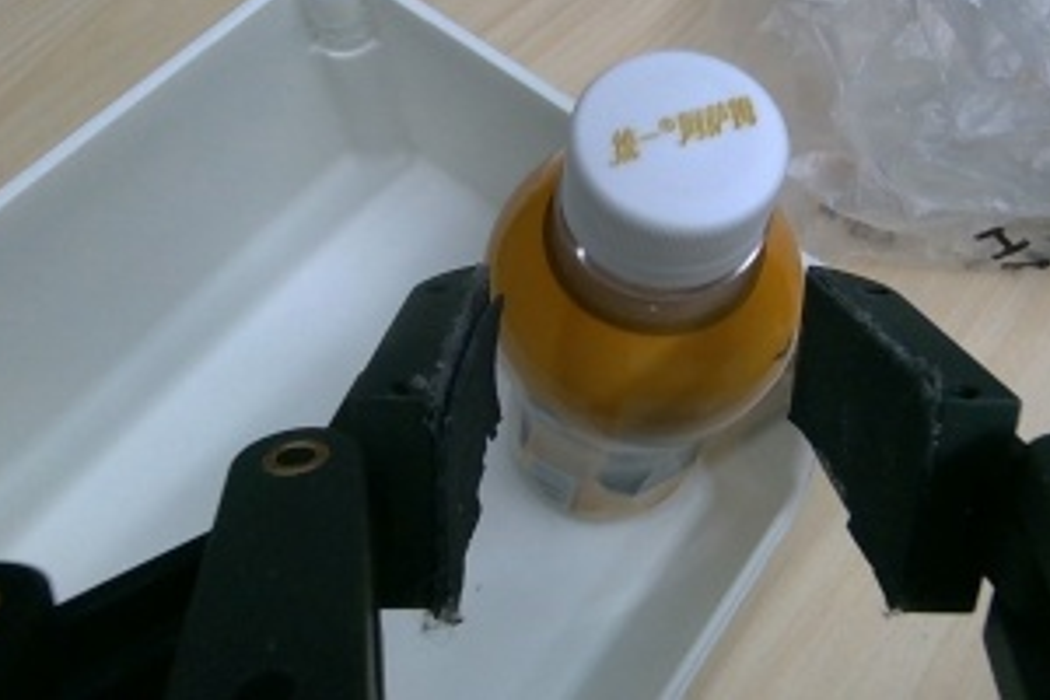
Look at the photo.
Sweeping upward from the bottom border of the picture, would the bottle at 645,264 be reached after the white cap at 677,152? No
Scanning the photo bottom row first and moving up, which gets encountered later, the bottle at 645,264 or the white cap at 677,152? The white cap
